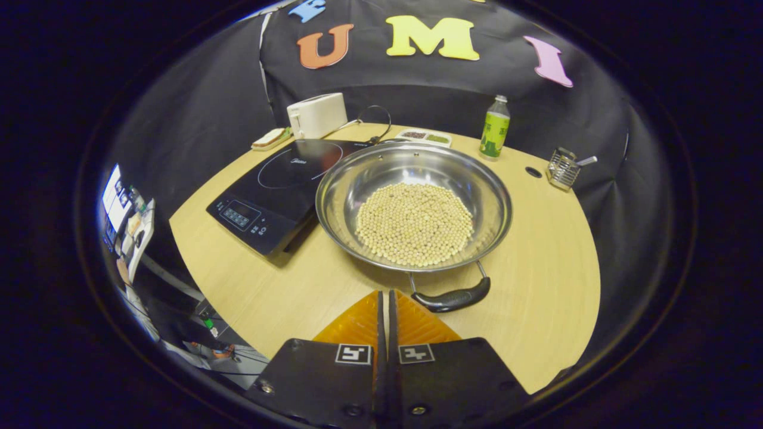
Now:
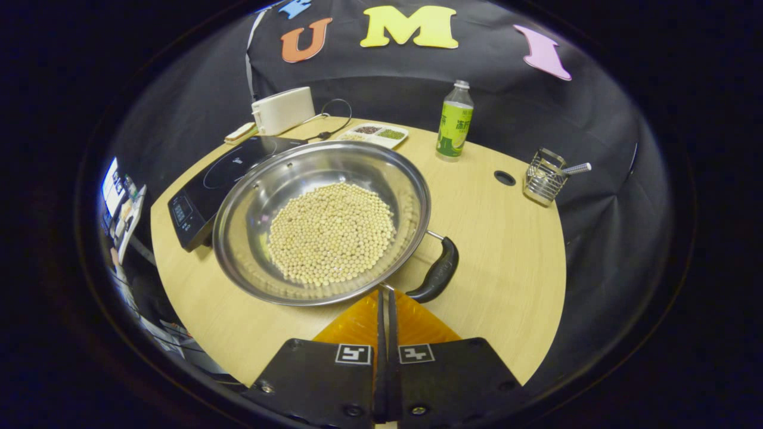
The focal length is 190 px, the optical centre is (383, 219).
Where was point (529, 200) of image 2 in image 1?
[555, 188]
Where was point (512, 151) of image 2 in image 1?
[532, 150]
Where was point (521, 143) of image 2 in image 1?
[538, 143]
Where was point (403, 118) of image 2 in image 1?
[435, 125]
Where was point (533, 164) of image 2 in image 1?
[553, 160]
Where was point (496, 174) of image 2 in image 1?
[526, 169]
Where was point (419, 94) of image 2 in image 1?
[447, 103]
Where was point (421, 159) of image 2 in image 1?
hidden
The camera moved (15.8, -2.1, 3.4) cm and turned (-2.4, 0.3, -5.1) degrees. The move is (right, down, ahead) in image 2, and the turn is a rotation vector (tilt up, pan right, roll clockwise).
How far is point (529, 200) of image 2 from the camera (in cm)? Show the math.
Match in image 1: (555, 188)
Lens distortion: too large to triangulate
Depth by eye ~ 31.7 cm
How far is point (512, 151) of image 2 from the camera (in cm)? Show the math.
Match in image 1: (532, 150)
Lens distortion: too large to triangulate
Depth by eye ~ 50.1 cm
